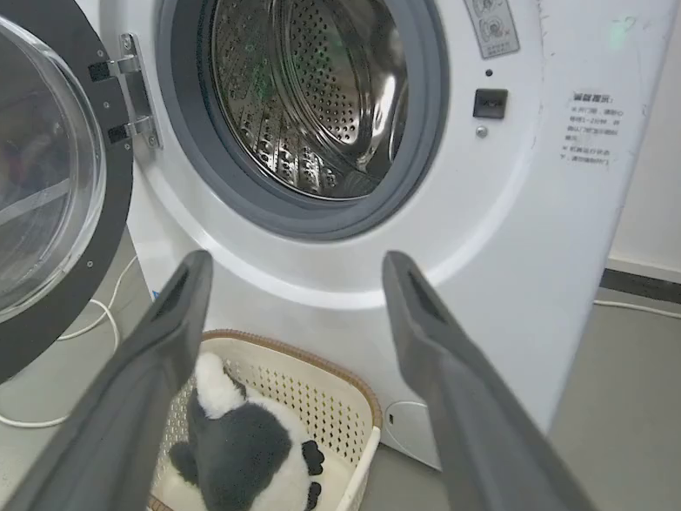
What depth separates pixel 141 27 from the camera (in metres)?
0.46

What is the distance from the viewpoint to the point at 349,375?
0.54m

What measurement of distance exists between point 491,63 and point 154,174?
17.48 inches

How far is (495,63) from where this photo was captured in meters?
0.32

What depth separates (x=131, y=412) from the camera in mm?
66

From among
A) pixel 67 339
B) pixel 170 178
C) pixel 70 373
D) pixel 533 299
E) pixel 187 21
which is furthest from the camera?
pixel 67 339

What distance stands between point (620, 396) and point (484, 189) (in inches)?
20.41

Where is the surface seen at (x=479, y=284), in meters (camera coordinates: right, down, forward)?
(0.120, 0.025, 0.394)

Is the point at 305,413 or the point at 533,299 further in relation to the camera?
the point at 305,413

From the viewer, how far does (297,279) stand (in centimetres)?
53.3

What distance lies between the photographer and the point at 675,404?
2.227 feet

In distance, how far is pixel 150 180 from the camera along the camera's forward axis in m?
0.57

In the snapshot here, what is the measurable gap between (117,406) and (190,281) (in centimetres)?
3.4

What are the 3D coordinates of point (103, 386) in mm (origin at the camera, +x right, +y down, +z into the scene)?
(-40, 22, 68)

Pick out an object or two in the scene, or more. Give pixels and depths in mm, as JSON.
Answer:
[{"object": "washer", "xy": [514, 217], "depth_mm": 349}]

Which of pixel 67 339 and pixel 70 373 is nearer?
pixel 70 373

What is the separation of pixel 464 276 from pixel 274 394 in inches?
14.14

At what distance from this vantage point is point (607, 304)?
0.86m
